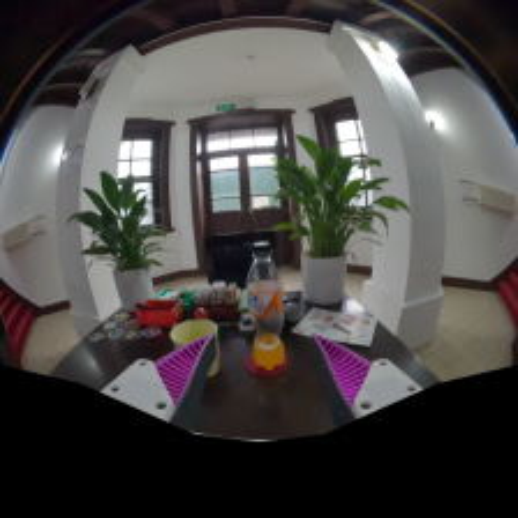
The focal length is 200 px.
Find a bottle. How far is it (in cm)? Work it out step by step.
Location: (262, 285)
Edge pixels: (250, 305), (283, 305)
Size in the image = 283 − 250 = 33 px
True size ≈ 5.8 cm
Distance from the camera = focal length × true size ÷ size in the image = 200 × 5.8 ÷ 33 = 35.2 cm
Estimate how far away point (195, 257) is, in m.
3.300
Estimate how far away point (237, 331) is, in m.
0.485
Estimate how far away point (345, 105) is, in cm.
230.8
